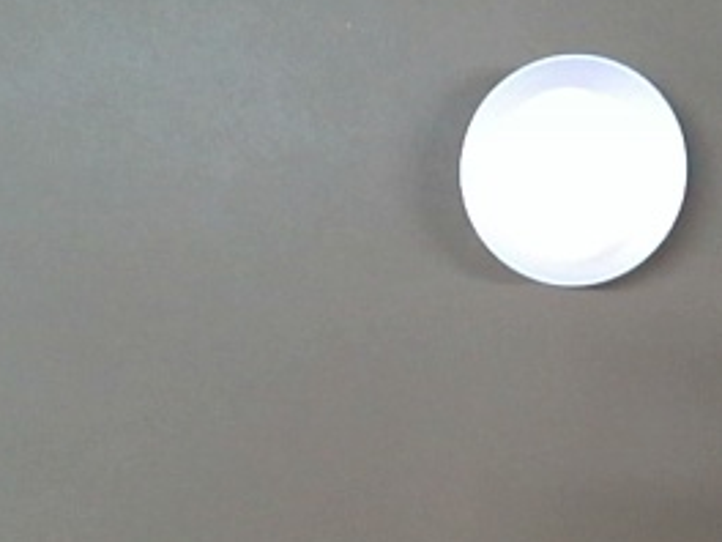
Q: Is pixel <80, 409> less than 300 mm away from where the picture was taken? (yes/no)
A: No.
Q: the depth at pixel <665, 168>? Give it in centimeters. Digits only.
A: 56.9
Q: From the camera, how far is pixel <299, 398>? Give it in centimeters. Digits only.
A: 64.1
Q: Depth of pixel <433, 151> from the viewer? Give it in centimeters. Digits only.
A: 62.0
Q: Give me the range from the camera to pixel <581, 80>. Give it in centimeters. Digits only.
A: 58.5
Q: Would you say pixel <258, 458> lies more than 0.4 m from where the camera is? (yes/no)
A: Yes.
